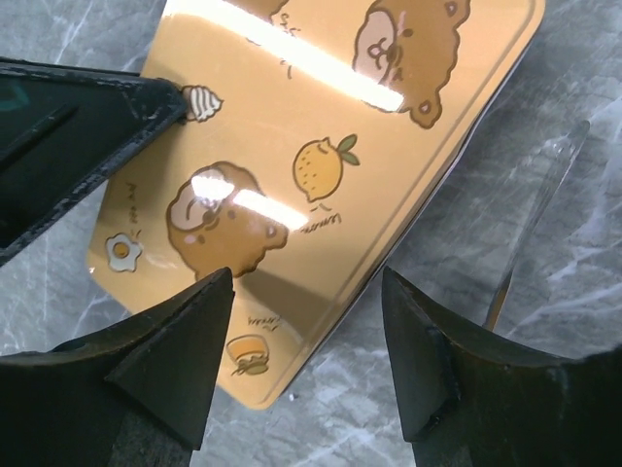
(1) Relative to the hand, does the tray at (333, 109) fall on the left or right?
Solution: Pretty sure it's right.
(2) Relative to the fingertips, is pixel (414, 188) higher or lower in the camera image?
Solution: In the camera image, pixel (414, 188) appears higher than the fingertips.
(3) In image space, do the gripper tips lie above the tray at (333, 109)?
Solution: No.
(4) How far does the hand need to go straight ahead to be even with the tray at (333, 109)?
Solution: Approximately 0.031 m.
